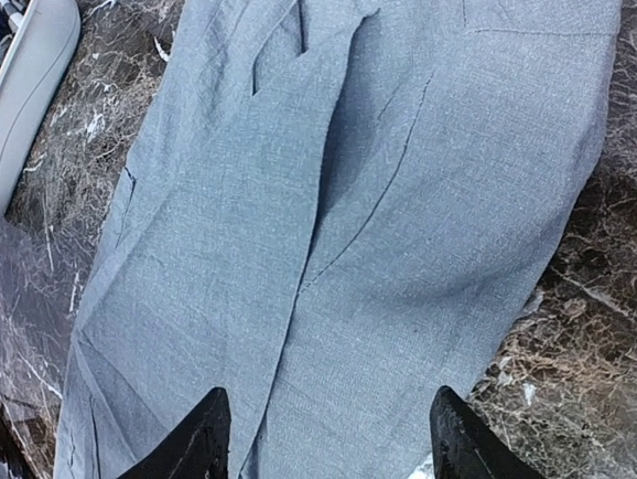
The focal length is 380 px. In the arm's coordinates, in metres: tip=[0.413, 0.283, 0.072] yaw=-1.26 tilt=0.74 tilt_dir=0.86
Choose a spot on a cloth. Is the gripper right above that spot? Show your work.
Cloth: at (365, 152)
Where the gripper would land: (389, 364)
Error right in the picture ≈ -0.008 m
Error up in the picture ≈ 0.087 m
Picture right, in the arm's axes = (cos(yaw), sin(yaw)) = (cos(-1.26), sin(-1.26)) = (0.306, -0.952)
Picture up, in the arm's axes = (-sin(yaw), cos(yaw)) = (0.952, 0.306)
Move = error right * picture right + error up * picture up = -0.008 * (0.306, -0.952) + 0.087 * (0.952, 0.306) = (0.080, 0.034) m
New position = tip + move = (0.413, 0.283) + (0.080, 0.034) = (0.493, 0.317) m
Length of the move = sqrt(0.080^2 + 0.034^2) = 0.087 m
Lined up (within 0.02 m)? 0.087 >= 0.02, so no
